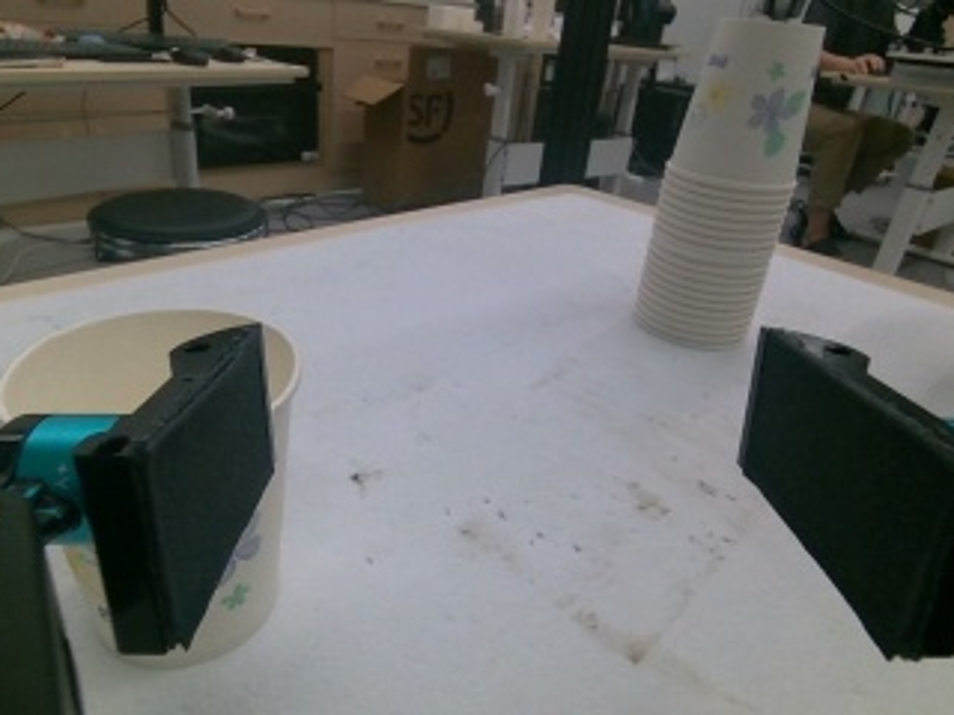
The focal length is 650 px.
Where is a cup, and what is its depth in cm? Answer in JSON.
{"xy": [740, 129], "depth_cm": 34.0}
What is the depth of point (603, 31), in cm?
138.3
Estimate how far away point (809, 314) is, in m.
0.47
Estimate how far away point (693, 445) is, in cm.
30.2
